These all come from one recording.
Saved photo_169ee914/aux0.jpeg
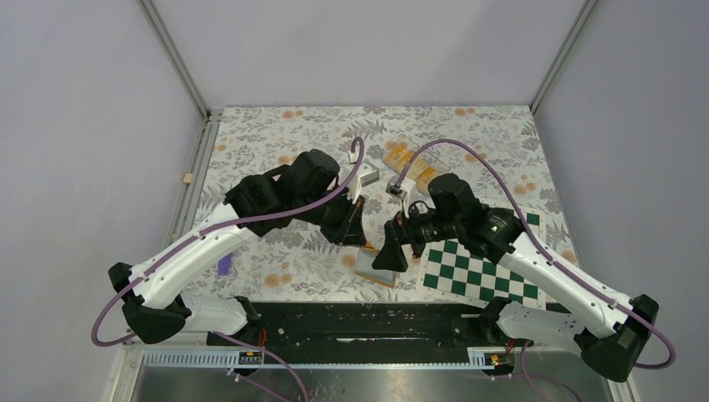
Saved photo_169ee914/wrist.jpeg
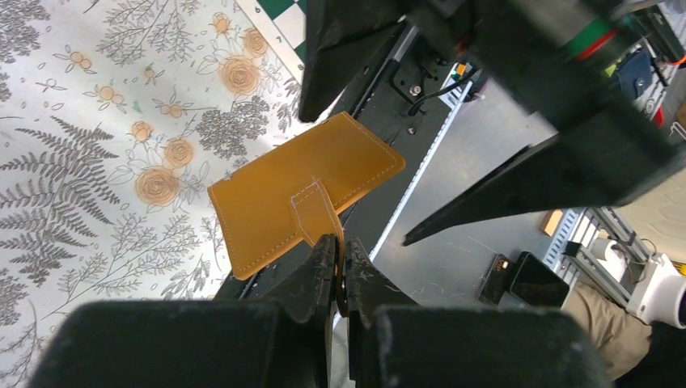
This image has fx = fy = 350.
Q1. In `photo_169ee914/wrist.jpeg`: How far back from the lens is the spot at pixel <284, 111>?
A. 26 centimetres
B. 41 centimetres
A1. B

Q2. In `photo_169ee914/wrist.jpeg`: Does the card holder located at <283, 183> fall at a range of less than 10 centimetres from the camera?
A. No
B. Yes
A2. A

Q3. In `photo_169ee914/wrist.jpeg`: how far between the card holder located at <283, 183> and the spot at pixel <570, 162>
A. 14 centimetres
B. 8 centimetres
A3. A

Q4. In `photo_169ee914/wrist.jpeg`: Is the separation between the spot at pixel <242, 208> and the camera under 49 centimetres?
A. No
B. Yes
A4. B

